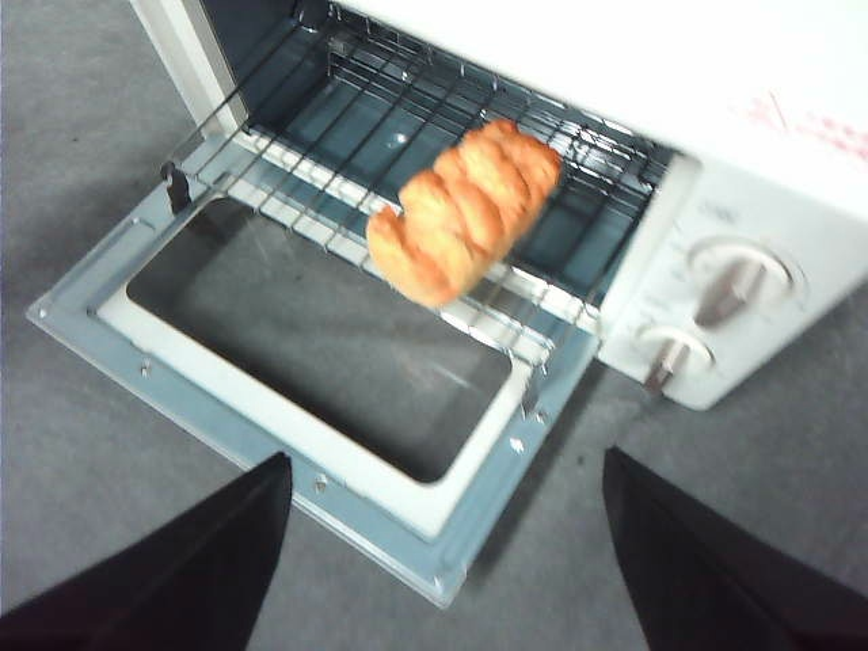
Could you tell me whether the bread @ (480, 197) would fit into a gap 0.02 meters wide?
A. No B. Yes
A.

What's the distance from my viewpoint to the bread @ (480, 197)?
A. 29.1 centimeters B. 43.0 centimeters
A.

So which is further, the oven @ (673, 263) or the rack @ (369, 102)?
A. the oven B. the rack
B.

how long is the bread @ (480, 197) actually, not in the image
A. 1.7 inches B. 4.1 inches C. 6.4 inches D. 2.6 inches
B.

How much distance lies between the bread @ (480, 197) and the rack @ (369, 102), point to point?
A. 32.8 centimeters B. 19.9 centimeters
B.

